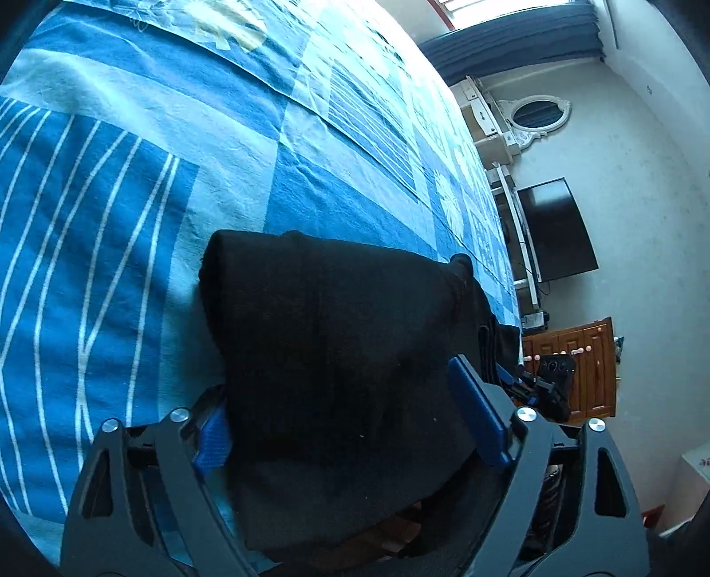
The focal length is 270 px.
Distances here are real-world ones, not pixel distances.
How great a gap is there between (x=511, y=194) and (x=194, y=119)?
2.484 m

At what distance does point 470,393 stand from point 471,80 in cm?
340.3

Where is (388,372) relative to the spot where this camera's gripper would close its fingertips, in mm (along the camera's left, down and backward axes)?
(-18, 8, -1)

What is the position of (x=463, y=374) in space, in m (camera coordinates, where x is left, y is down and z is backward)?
(-0.042, 0.034, -0.096)

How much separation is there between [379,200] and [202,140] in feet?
0.511

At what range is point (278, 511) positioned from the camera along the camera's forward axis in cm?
8.3

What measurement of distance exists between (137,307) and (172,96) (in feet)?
0.358

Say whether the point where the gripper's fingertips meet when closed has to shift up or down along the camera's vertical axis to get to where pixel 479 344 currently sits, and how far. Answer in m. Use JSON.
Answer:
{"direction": "down", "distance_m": 0.049}

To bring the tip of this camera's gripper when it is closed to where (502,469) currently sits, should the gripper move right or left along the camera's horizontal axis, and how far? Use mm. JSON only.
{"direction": "right", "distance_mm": 41}

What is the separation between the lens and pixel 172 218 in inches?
3.59

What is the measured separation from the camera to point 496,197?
82.77 inches

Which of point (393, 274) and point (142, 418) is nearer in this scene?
point (142, 418)

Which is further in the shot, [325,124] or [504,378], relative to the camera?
[504,378]

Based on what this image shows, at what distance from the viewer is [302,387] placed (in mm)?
92

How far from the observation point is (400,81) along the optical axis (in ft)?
1.425

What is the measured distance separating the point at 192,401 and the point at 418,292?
0.146 meters

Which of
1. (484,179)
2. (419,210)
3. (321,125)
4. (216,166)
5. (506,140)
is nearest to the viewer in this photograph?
(216,166)

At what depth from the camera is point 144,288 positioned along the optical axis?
7.8cm

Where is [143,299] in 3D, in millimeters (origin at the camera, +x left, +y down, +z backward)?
(76, 5, -77)

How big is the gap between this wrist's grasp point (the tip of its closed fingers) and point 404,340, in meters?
0.032

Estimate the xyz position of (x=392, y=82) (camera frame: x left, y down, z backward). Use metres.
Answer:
(-0.068, -0.367, -0.388)

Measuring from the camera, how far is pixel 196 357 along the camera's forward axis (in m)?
0.090

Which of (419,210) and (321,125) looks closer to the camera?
(321,125)

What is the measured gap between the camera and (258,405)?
0.081 meters

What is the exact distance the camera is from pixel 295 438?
0.296 ft

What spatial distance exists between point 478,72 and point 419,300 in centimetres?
349.2

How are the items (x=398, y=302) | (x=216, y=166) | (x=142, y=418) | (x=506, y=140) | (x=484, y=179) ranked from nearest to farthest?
(x=142, y=418)
(x=216, y=166)
(x=398, y=302)
(x=484, y=179)
(x=506, y=140)
